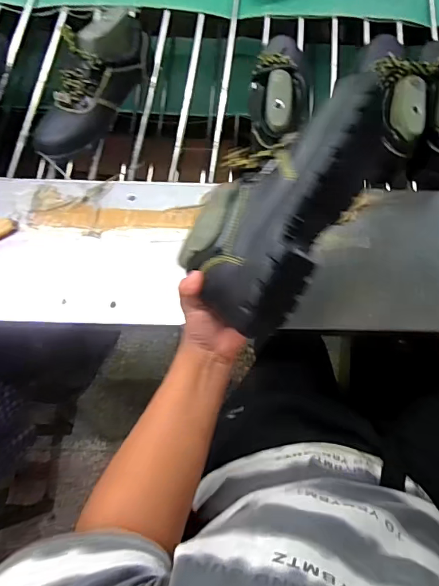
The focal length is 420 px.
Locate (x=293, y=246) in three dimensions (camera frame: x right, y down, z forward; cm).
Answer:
(7.4, -4.6, 38.4)

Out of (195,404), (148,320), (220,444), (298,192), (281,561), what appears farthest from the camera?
(148,320)

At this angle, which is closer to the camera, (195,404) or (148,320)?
(195,404)

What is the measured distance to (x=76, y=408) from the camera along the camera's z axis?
145.9 cm

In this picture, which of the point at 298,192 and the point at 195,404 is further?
the point at 195,404

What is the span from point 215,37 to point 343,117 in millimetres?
662

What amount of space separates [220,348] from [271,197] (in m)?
0.182

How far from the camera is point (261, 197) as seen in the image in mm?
402

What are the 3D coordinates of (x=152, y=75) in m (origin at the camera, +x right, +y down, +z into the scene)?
(-0.123, -0.448, 0.861)

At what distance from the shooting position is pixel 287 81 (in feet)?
2.036

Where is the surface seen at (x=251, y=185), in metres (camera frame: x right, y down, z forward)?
(0.038, -0.111, 0.416)

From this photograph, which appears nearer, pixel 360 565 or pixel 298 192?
pixel 360 565

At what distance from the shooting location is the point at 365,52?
75.3 cm

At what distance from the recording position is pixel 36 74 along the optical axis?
0.899 metres

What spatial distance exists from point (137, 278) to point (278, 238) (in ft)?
1.172

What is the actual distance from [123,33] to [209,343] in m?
0.603

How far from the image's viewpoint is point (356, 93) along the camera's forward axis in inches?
14.25

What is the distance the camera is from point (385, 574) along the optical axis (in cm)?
29.4

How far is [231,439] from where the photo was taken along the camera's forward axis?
0.613 m

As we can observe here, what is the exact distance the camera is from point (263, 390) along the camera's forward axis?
2.196ft

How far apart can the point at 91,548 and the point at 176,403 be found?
0.514 feet

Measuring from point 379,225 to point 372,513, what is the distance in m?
0.418

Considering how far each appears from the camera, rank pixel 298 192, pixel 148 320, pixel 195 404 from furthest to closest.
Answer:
pixel 148 320
pixel 195 404
pixel 298 192
